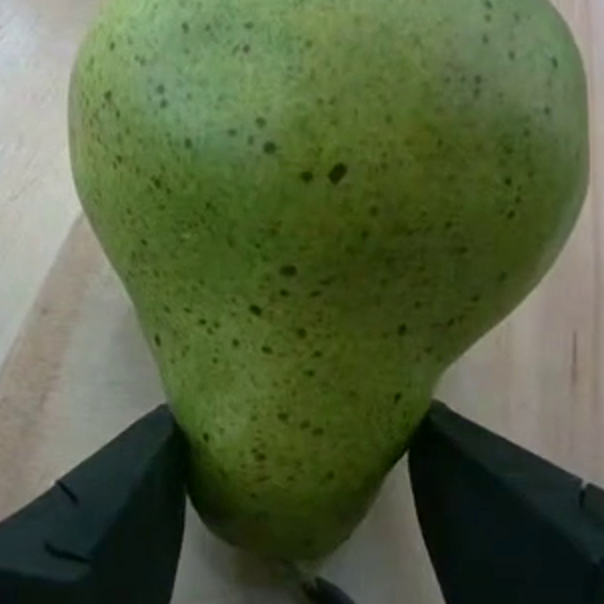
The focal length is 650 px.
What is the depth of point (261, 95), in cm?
6.8
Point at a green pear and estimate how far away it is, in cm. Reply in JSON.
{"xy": [329, 115], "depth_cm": 6.8}
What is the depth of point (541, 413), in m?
0.128
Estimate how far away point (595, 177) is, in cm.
16.0
